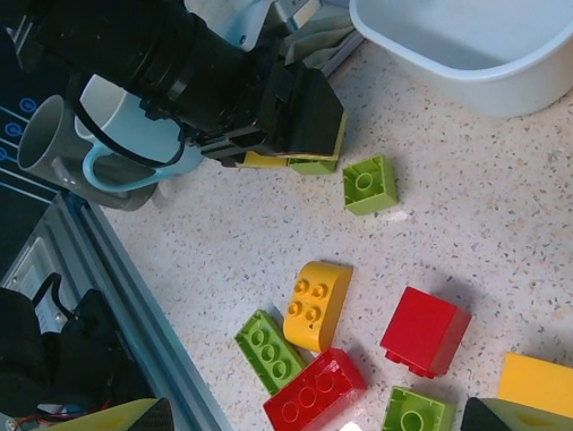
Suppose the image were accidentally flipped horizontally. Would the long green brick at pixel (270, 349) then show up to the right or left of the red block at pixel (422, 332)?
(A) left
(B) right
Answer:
B
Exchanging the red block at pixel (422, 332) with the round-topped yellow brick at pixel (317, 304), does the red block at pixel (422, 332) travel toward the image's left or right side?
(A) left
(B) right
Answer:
A
